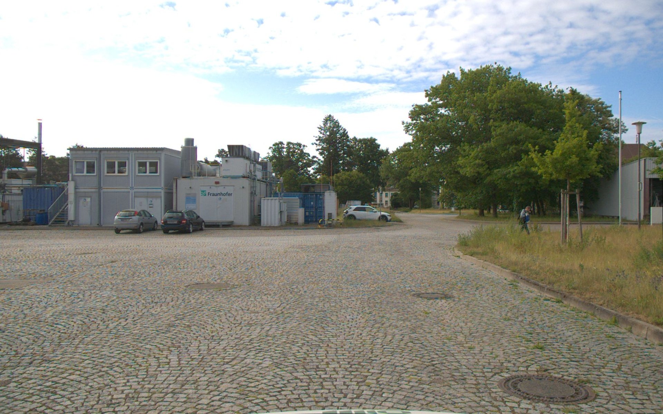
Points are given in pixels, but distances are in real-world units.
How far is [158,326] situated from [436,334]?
3.51 metres

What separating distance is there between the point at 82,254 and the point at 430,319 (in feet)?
45.1

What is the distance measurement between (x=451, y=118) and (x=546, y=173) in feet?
131

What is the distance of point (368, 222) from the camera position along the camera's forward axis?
47.8m

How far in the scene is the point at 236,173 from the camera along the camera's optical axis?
4265 centimetres

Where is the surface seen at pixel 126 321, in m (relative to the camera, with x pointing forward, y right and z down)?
(7.38, -2.78, 1.49)

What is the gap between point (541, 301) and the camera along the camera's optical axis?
31.4ft

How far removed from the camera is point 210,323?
24.3 ft

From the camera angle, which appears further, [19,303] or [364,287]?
[364,287]

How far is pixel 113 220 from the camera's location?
141 ft

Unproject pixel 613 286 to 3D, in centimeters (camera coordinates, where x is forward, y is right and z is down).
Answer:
(965, 480, 137)

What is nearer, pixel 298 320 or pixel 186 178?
pixel 298 320

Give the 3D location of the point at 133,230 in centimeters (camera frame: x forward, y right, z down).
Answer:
(3598, -1310, 165)

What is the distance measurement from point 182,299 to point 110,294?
4.11 feet

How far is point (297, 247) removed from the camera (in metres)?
21.5

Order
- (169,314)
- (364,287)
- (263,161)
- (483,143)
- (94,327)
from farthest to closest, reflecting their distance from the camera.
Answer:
1. (483,143)
2. (263,161)
3. (364,287)
4. (169,314)
5. (94,327)

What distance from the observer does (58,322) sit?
24.0ft

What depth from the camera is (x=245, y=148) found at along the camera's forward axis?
44.5 meters

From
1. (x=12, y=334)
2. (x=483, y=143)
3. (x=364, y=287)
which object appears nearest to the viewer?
(x=12, y=334)

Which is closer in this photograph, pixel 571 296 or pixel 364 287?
pixel 571 296

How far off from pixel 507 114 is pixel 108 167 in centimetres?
3785

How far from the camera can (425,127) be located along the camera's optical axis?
206 feet

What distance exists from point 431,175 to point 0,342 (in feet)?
208
